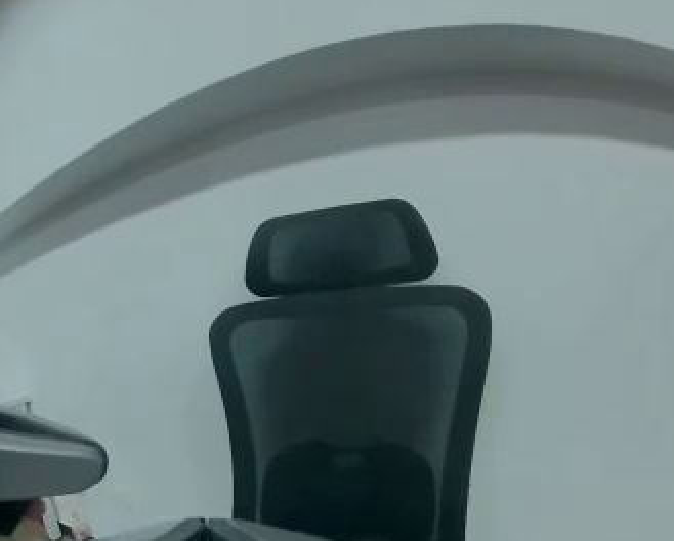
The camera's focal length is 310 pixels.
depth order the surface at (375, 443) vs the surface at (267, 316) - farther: The surface at (267, 316).
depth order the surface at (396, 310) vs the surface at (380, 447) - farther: The surface at (396, 310).
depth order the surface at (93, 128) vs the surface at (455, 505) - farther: The surface at (93, 128).
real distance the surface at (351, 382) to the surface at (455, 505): 290 mm.
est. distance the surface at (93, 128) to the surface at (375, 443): 945 mm.
